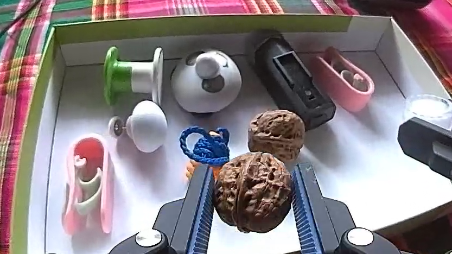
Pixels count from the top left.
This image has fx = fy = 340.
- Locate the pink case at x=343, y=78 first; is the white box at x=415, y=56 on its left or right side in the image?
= right
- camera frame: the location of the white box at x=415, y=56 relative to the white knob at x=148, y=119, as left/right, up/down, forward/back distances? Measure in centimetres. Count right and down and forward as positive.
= [16.6, -3.7, 6.0]
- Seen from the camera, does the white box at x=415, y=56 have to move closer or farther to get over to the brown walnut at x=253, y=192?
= closer
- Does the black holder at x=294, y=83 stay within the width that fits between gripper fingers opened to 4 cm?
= yes
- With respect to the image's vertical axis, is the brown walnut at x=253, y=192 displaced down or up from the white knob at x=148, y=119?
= down
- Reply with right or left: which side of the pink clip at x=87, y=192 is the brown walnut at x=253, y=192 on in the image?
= right
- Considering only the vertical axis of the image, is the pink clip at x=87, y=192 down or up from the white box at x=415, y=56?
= down
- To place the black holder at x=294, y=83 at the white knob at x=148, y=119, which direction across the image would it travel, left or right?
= left
